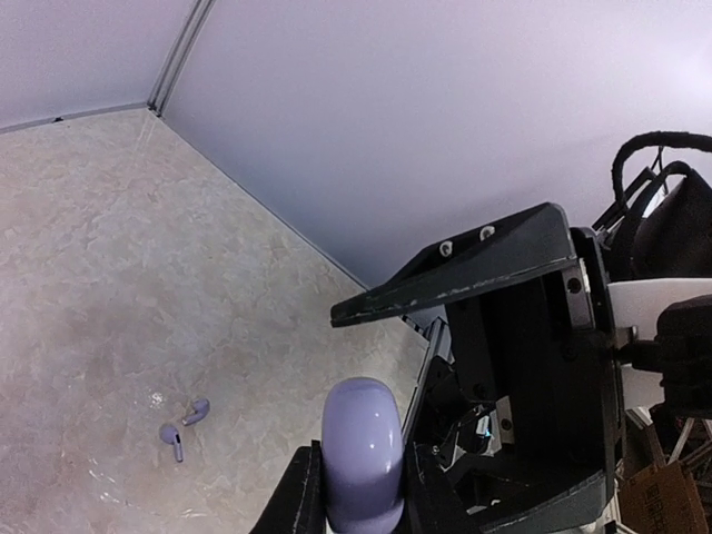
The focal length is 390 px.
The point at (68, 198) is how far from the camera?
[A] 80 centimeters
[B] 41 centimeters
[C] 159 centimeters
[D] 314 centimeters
B
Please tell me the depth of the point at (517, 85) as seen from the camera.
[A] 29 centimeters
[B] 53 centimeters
B
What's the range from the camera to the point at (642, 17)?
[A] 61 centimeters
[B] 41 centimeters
B
